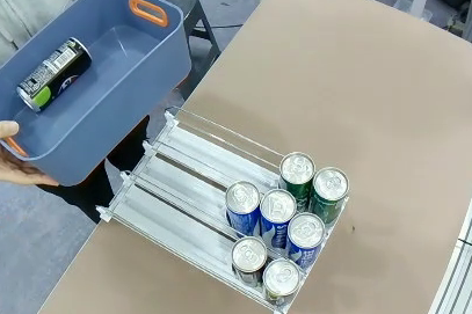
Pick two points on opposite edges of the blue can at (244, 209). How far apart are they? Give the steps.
Actual span ≈ 4.6 cm
Opposite edges: (226, 209), (259, 209)
Span in the image = 259 − 226 = 33 px
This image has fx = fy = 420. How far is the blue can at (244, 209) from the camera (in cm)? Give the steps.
Depth = focal length × actual span / span in the image = 420 × 4.6 / 33 = 58.5 cm
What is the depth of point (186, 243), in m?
0.721
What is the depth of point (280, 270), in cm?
55.6
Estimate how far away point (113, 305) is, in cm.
70.9
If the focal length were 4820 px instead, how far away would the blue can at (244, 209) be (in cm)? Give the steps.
Depth = focal length × actual span / span in the image = 4820 × 4.6 / 33 = 671.9 cm
